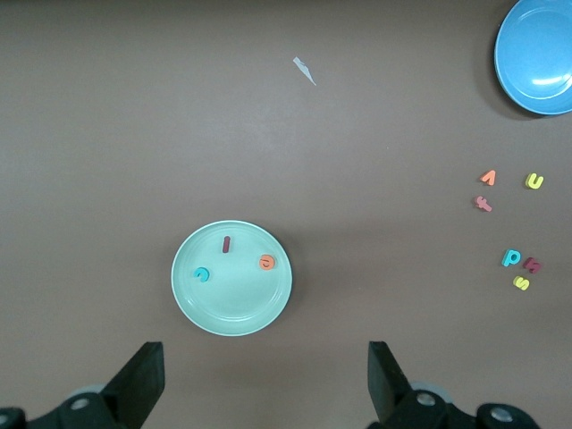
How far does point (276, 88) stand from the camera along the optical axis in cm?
55.1

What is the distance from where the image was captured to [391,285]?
23.92 inches

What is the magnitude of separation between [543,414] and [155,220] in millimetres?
804

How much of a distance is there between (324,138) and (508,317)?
0.467m

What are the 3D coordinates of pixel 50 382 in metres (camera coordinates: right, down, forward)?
(-0.420, 0.289, 0.605)

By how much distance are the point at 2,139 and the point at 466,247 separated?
31.04 inches

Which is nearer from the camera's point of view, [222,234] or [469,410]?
[222,234]

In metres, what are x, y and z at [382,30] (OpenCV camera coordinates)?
(0.149, -0.298, 0.545)

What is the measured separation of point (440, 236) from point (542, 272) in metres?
0.205

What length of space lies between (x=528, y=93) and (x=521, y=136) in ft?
0.226

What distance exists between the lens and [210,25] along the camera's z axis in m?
0.532

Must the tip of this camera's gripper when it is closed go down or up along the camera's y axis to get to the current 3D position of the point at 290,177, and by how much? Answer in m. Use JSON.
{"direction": "up", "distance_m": 0.130}

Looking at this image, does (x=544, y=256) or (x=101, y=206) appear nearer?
(x=101, y=206)

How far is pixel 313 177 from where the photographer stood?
1.886ft

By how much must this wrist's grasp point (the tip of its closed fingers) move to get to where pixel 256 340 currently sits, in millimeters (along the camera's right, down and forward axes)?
(-46, 154, 447)

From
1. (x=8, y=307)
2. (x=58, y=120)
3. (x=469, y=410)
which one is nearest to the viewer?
(x=58, y=120)

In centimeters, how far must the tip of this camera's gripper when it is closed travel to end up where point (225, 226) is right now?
41.7

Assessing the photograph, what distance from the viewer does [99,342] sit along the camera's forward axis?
1.965ft

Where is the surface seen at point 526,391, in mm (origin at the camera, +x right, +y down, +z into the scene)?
(451, 328, 650)

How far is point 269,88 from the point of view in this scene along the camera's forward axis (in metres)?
0.551

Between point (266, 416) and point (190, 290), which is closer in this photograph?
point (190, 290)

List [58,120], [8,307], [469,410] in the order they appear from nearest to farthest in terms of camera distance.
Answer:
1. [58,120]
2. [8,307]
3. [469,410]

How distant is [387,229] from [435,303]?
165mm

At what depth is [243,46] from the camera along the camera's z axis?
1.769 ft

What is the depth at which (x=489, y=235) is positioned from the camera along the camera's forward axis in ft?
1.981

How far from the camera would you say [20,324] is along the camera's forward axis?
588mm

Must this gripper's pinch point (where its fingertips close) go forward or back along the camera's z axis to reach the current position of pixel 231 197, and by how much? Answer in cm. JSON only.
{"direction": "forward", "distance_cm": 41.0}
